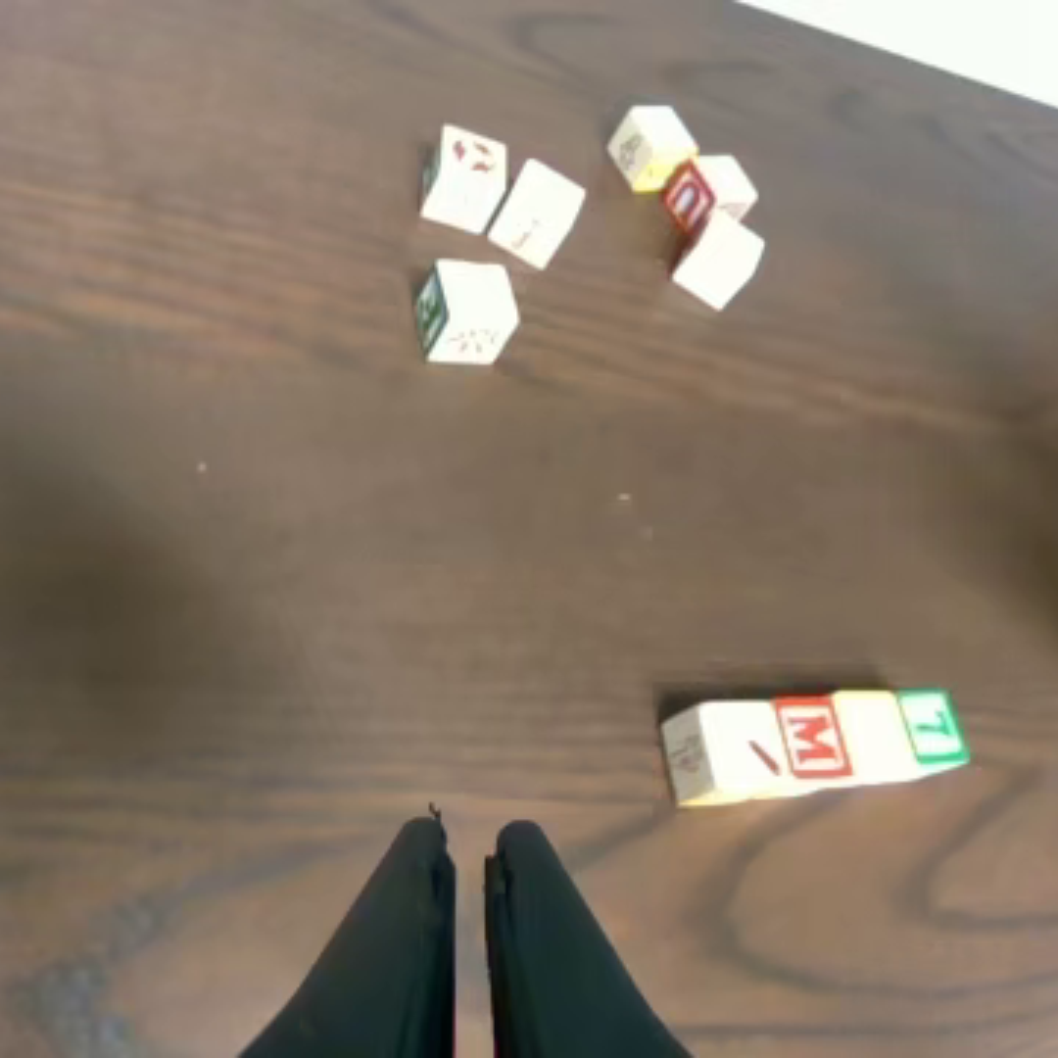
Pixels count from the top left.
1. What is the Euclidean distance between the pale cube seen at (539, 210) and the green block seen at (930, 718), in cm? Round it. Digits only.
26
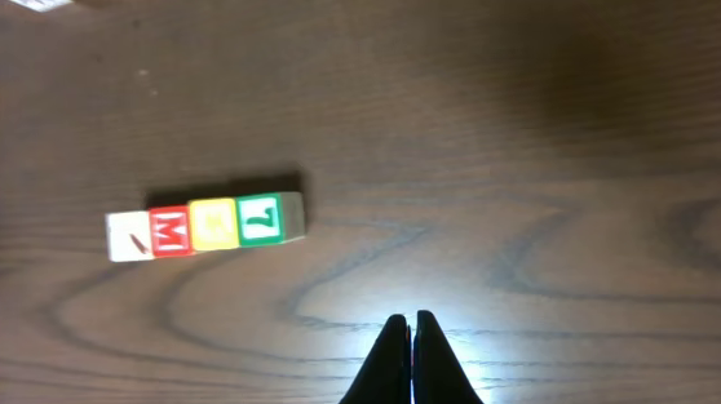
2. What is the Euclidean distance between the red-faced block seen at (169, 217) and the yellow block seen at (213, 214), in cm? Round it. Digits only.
3
